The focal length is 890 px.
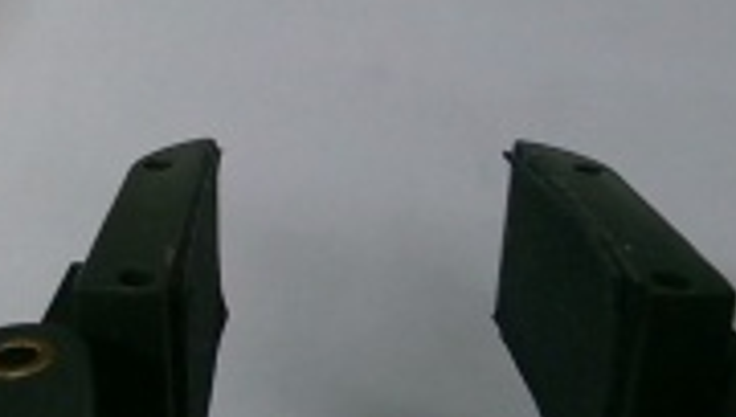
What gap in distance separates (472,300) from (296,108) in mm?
53

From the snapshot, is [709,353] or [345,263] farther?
[345,263]

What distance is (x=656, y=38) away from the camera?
17.5 cm

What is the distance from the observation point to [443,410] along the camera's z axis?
0.140 m

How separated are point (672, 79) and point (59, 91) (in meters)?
0.124

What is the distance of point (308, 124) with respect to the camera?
172mm

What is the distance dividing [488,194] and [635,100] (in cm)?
3.4

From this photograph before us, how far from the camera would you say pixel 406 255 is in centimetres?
15.5

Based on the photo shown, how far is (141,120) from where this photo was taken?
17.9cm

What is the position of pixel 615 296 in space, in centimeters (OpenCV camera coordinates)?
(2.1, 0.8, 8.0)

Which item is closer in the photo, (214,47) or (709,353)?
(709,353)

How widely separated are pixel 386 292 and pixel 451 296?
0.43 inches

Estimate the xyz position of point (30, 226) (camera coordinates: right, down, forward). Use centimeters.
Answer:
(-6.6, 0.4, 16.7)

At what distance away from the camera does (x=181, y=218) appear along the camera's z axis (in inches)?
3.41

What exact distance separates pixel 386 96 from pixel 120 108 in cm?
5.5

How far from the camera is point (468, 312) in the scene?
148 mm

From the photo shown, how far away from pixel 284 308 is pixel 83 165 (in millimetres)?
55

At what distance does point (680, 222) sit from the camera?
0.153 metres

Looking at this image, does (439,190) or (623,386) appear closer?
(623,386)

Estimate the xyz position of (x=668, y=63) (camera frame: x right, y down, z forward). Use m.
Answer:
(0.056, -0.027, 0.172)

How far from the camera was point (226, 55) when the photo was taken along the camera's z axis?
0.602 feet
